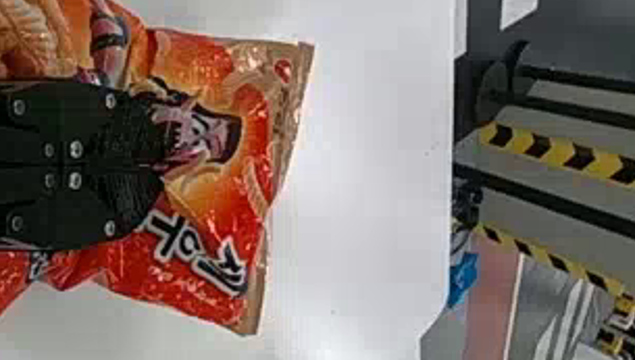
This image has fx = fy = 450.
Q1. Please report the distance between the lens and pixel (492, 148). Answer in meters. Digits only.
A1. 2.371

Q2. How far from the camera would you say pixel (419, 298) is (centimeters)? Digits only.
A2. 63.7

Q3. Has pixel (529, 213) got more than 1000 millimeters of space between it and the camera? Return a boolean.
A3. true

